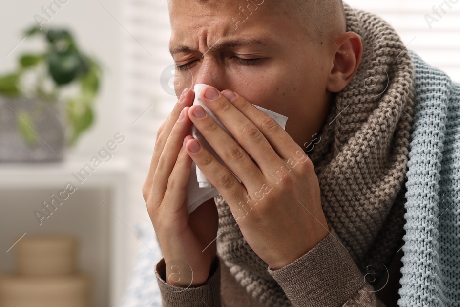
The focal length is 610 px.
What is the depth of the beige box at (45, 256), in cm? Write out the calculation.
Edges: (15, 256), (76, 256)
Actual size ≈ 20.2 cm
Apparent size = 76 − 15 = 61 px
Distance = focal length × actual size / apparent size = 610 × 20.2 / 61 = 202.0 cm
